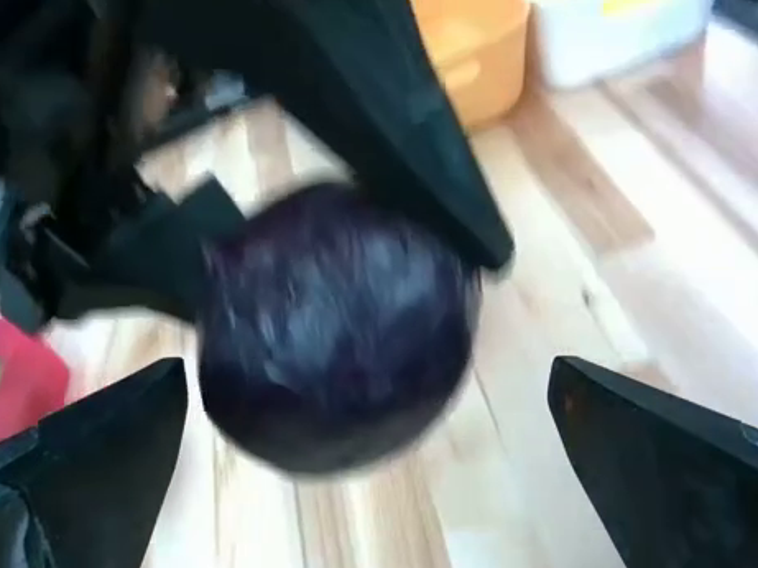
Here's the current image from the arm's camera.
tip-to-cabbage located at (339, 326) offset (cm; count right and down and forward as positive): -1, -2, -2
